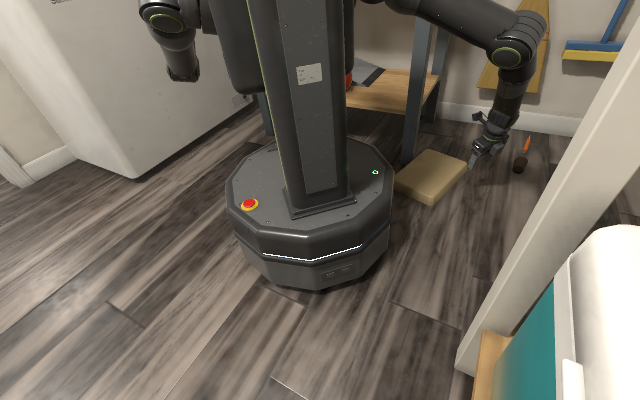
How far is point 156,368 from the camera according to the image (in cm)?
76.4

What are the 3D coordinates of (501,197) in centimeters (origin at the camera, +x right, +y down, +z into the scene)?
(68.4, -0.9, 111.1)

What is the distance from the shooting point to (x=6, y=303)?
37.65 inches

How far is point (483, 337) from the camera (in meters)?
0.542

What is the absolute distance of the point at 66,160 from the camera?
1.580m

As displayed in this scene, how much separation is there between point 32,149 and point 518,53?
2017 mm

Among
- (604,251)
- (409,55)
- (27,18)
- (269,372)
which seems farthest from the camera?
(409,55)

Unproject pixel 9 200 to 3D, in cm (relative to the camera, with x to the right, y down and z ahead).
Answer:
(-146.0, 0.2, 138.7)

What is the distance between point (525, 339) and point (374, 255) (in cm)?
50.5

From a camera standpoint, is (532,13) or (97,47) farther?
(97,47)

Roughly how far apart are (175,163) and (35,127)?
2.238 ft

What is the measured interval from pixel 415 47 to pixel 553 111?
821 millimetres

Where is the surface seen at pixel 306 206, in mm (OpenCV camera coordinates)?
(-34, 17, 749)

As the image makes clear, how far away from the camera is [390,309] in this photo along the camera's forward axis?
32.49 inches

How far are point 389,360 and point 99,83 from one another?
1.376m

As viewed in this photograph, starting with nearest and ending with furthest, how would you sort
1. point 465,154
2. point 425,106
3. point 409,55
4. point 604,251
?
point 604,251
point 465,154
point 409,55
point 425,106

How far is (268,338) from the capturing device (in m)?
0.796

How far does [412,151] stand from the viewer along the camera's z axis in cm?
125.5

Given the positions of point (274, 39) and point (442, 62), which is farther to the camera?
point (442, 62)

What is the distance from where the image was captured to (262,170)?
93.0 cm

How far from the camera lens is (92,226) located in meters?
1.198

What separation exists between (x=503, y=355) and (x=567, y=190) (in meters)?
0.289

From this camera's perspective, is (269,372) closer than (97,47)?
Yes
